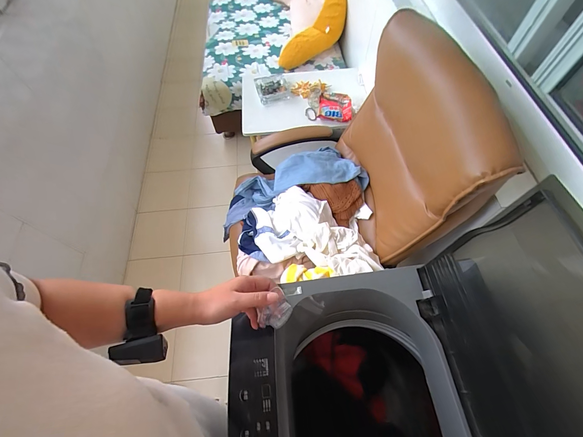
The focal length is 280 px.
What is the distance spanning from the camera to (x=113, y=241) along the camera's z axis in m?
1.435

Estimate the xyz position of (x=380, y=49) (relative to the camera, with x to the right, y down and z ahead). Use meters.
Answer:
(0.254, -0.485, 0.809)

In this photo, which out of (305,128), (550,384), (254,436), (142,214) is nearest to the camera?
(254,436)

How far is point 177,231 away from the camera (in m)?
1.632

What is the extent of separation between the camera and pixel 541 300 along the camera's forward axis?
51.4 cm

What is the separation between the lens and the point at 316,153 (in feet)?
3.242

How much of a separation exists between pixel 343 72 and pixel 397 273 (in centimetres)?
135.9

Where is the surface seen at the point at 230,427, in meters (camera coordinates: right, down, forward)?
(-0.120, 0.413, 0.558)

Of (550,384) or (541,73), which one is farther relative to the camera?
(541,73)

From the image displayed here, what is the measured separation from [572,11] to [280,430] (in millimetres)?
1041

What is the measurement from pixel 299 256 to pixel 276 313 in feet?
1.469

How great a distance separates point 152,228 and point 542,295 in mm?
1699

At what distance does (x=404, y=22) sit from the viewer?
0.760m

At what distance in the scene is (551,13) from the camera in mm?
618

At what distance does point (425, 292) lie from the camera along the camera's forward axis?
1.762ft

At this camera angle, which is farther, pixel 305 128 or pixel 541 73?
pixel 305 128

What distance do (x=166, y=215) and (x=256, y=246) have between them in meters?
0.991

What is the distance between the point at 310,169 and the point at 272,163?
284 millimetres

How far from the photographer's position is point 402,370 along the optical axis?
2.863 feet

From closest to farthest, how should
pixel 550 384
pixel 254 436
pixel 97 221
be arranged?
pixel 254 436, pixel 550 384, pixel 97 221

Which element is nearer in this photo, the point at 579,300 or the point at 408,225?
the point at 579,300

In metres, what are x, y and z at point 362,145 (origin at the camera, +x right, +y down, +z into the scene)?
(0.259, -0.267, 1.035)

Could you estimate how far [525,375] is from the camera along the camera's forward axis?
20.94 inches
